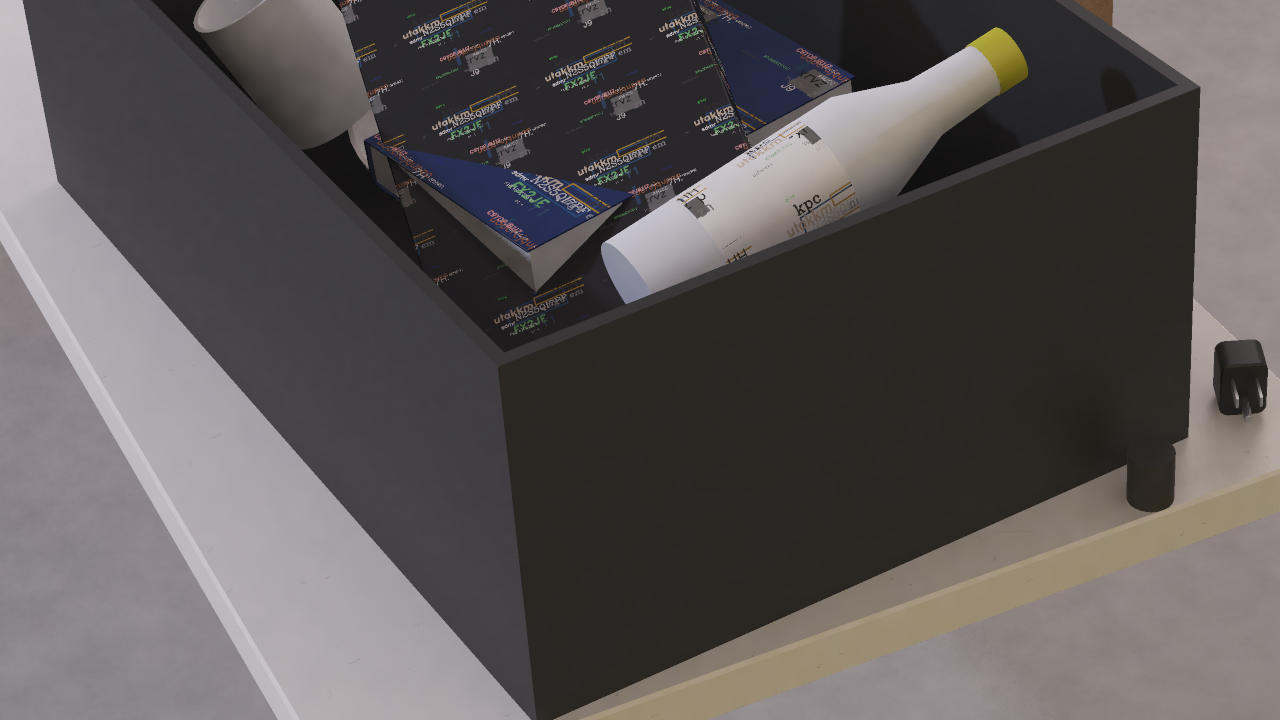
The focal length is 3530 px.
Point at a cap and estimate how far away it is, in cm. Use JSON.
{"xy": [1151, 474], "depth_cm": 182.0}
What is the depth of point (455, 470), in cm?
170.4
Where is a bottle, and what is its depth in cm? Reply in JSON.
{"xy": [810, 171], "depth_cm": 172.6}
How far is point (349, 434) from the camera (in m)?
1.830
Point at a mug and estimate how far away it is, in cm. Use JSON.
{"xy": [290, 63], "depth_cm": 203.4}
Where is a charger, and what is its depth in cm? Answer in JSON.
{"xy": [1240, 378], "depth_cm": 188.1}
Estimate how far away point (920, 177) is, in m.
2.028
